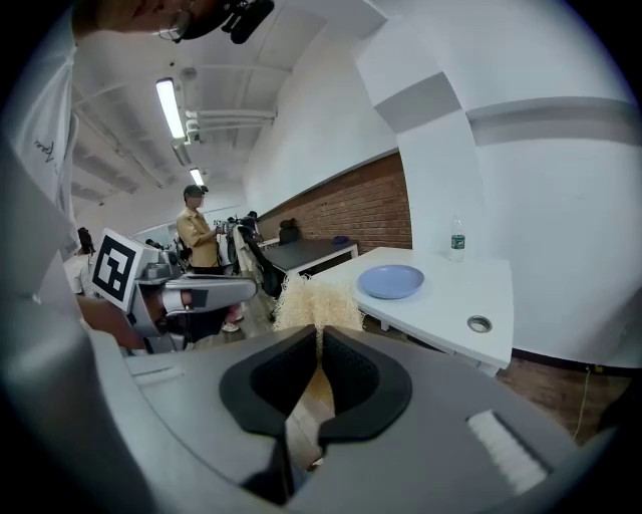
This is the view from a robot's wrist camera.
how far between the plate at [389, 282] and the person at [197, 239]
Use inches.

63.9 inches.

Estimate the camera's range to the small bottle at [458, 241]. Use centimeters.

53.1 centimeters.

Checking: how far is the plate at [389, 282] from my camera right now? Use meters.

0.569 meters.

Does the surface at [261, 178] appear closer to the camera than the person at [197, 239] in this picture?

No.

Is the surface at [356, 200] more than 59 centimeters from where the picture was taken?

Yes.

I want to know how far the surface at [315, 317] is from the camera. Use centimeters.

11.1 centimeters.

